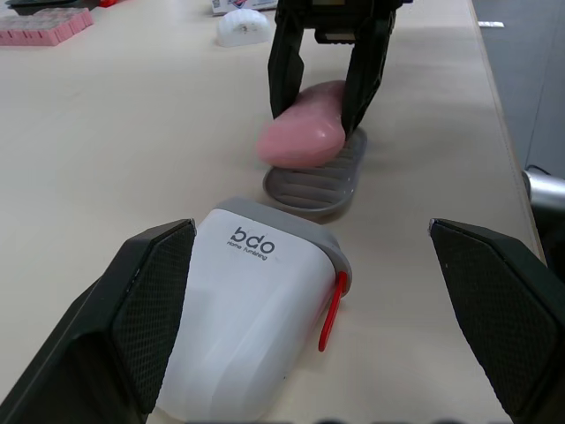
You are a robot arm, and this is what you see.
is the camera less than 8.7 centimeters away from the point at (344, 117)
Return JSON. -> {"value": false}
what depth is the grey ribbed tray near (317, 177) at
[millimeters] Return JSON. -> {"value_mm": 201}
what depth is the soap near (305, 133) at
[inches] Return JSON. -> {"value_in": 6.5}
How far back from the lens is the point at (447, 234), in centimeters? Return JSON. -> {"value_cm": 9.4}
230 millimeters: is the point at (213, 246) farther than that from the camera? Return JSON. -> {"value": false}
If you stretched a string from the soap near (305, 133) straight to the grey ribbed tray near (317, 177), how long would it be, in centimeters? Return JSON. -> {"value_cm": 4.0}
